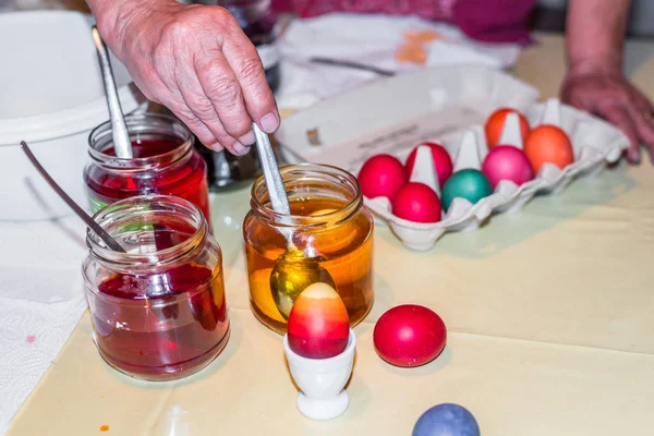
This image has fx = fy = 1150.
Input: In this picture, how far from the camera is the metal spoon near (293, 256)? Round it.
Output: About 85cm.
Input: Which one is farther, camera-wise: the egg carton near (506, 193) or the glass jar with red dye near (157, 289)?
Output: The egg carton is more distant.
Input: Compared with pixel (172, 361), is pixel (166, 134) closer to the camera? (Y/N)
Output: N
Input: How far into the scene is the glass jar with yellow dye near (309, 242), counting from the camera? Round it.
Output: Estimated at 85cm.
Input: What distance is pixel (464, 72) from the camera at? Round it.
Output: Estimated at 121cm.
